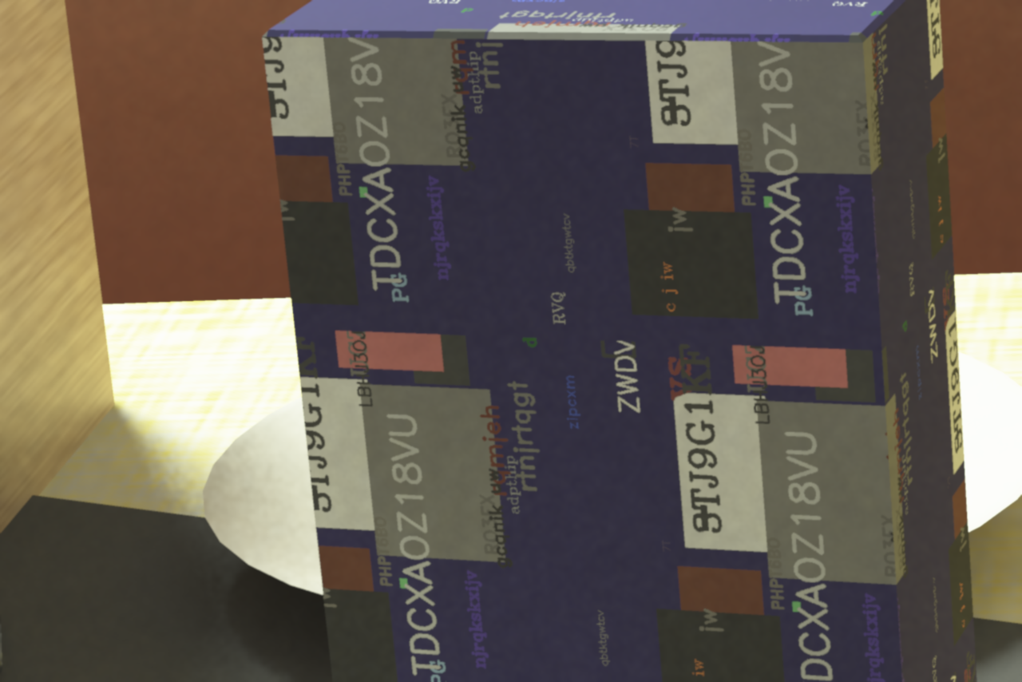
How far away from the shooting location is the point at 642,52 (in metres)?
0.56

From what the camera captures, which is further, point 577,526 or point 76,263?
point 76,263

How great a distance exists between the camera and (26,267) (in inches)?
36.36

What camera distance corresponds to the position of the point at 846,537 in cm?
57.1

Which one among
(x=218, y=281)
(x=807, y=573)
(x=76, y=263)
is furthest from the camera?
(x=218, y=281)

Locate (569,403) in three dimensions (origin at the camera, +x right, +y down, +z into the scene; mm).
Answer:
(8, 9, 579)

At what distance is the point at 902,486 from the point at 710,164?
5.3cm

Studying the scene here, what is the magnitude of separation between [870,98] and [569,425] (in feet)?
0.22

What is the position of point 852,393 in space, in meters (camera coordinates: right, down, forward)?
(0.046, 0.007, 0.563)

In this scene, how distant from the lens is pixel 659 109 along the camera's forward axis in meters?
0.56

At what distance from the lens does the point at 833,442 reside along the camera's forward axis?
56.6 cm

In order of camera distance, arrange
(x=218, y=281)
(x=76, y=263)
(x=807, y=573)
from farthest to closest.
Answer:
1. (x=218, y=281)
2. (x=76, y=263)
3. (x=807, y=573)

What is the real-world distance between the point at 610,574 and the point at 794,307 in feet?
0.17

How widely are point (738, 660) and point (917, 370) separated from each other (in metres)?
0.05

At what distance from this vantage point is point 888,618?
22.54 inches

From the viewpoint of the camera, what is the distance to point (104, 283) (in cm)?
125.5

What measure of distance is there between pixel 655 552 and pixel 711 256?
0.04 metres

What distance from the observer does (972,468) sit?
85.2cm

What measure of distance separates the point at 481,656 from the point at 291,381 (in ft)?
1.30

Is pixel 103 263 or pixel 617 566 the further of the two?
pixel 103 263

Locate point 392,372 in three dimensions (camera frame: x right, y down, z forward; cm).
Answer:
(-1.7, 0.4, 58.7)

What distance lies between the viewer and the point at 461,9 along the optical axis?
1.894 feet

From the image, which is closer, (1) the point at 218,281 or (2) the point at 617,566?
(2) the point at 617,566
